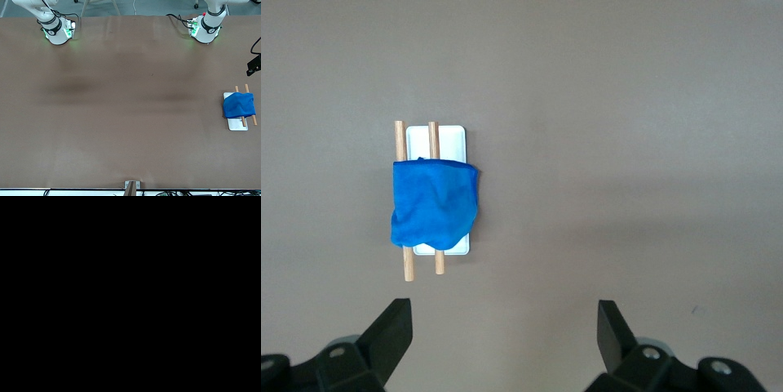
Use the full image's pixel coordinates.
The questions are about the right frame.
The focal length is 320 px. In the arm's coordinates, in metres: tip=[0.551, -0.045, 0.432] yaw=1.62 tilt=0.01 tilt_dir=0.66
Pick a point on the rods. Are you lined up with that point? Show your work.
Rods: pixel (408, 265)
Where the gripper would land: (518, 210)
Error right in the picture: about -0.169 m
Error up in the picture: about -0.067 m
Picture right, in the arm's axes = (cos(yaw), sin(yaw)) = (cos(1.62), sin(1.62)) = (-0.049, 0.999)
Picture up, in the arm's axes = (-sin(yaw), cos(yaw)) = (-0.999, -0.049)
Move = error right * picture right + error up * picture up = -0.169 * (-0.049, 0.999) + (-0.067) * (-0.999, -0.049) = (0.075, -0.166) m
Target = tip + move = (0.551, -0.045) + (0.075, -0.166) = (0.626, -0.211) m
Distance to move = sqrt(0.075^2 + (-0.166)^2) = 0.182 m
Lined up (within 0.02 m)? 0.182 >= 0.02, so no
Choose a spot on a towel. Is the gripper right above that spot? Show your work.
Towel: pixel (434, 204)
Where the gripper would land: (518, 210)
Error right in the picture: about -0.123 m
Error up in the picture: about 0.027 m
Picture right, in the arm's axes = (cos(yaw), sin(yaw)) = (cos(1.62), sin(1.62)) = (-0.049, 0.999)
Picture up, in the arm's axes = (-sin(yaw), cos(yaw)) = (-0.999, -0.049)
Move = error right * picture right + error up * picture up = -0.123 * (-0.049, 0.999) + 0.027 * (-0.999, -0.049) = (-0.021, -0.124) m
Target = tip + move = (0.551, -0.045) + (-0.021, -0.124) = (0.530, -0.169) m
Distance to move = sqrt((-0.021)^2 + (-0.124)^2) = 0.126 m
Lined up (within 0.02 m)? 0.126 >= 0.02, so no
